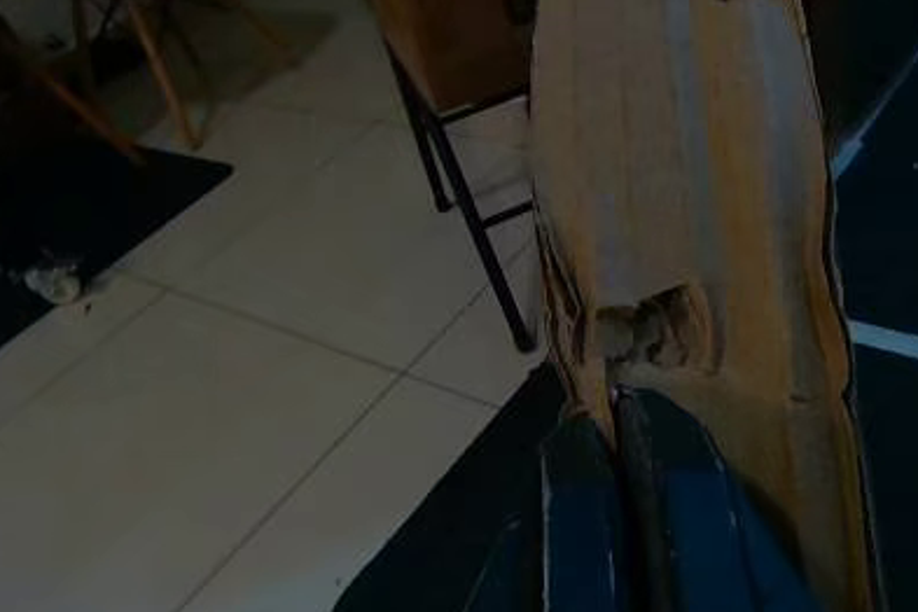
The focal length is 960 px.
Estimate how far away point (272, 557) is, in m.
1.071
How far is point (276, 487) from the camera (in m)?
1.153
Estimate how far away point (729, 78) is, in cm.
13.2
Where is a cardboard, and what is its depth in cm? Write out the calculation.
Pixel: (683, 176)
Endpoints: (550, 329), (837, 288)
Apparent size = √((837 - 550)² + (329 - 288)²) = 290 px
Physical size ≈ 3.9 cm
Depth = focal length × physical size / apparent size = 960 × 3.9 / 290 = 12.9 cm
